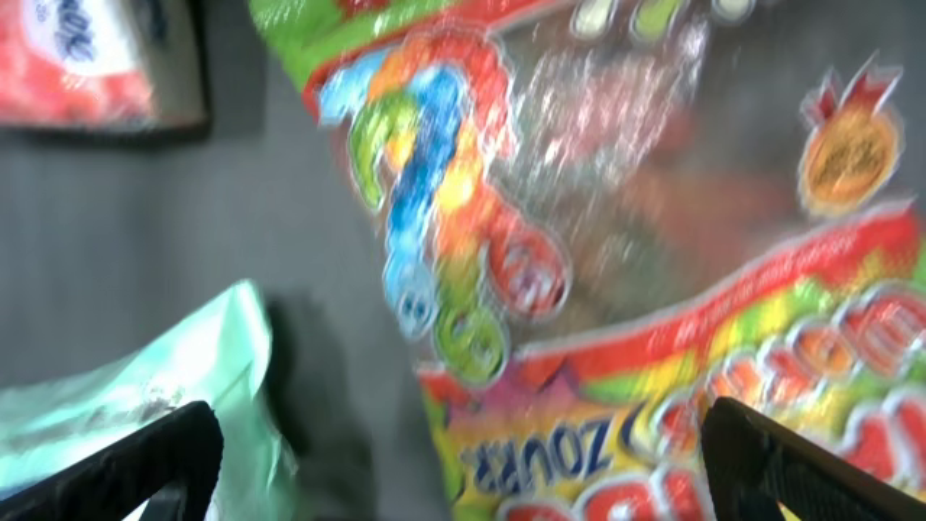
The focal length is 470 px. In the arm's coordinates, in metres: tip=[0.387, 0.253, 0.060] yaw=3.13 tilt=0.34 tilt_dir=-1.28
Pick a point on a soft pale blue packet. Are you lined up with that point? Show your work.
Soft pale blue packet: at (65, 417)
Going straight down, the gripper lands at: (468, 394)
Offset right in the image ~ -0.111 m
Offset up in the image ~ -0.014 m
Image right, in the arm's axes = (cos(yaw), sin(yaw)) = (cos(3.13), sin(3.13)) = (-1.000, 0.012)
Image up, in the arm's axes = (-sin(yaw), cos(yaw)) = (-0.012, -1.000)
Move = offset right * image right + offset up * image up = -0.111 * (-1.000, 0.012) + (-0.014) * (-0.012, -1.000) = (0.111, 0.013) m
Goal = tip + move = (0.387, 0.253) + (0.111, 0.013) = (0.498, 0.266) m
Length of the move = sqrt(0.111**2 + 0.013**2) = 0.112 m
Lined up (within 0.02 m)? 0.112 >= 0.02, so no
